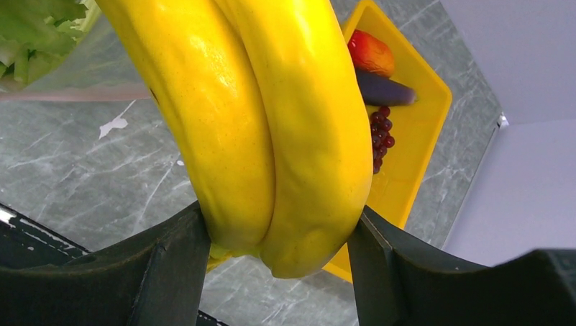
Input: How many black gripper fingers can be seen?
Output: Two black gripper fingers can be seen.
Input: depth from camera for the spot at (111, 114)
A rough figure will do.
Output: 35 centimeters.
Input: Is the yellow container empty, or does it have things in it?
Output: The yellow container has things in it.
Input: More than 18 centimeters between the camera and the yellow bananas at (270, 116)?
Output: No.
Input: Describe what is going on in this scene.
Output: A gripper is holding a bunch of yellow bananas above a grey, marbled surface. Behind them is a yellow container with a red item, a dark purple item and a cluster of what look like grapes. Something green and leafy is in a container at the top left.
